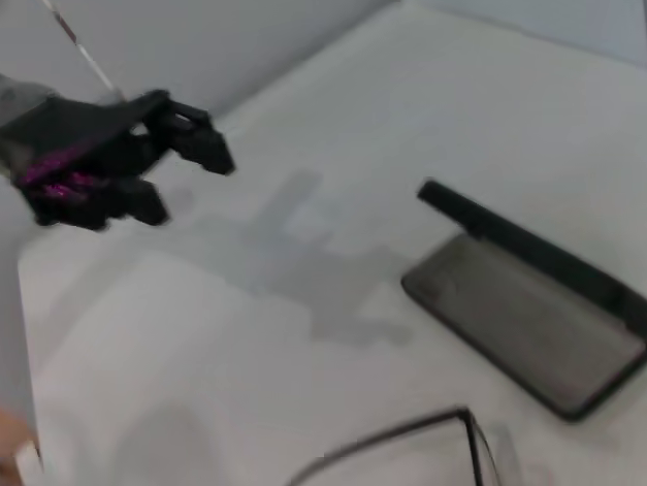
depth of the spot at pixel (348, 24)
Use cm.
approximately 85 cm
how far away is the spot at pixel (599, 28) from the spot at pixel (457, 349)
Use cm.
approximately 34 cm
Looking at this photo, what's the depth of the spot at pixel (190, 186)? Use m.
approximately 0.68 m
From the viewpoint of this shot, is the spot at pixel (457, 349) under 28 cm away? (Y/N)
N
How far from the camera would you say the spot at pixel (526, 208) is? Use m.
approximately 0.46 m
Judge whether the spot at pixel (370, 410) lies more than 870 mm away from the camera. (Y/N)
N
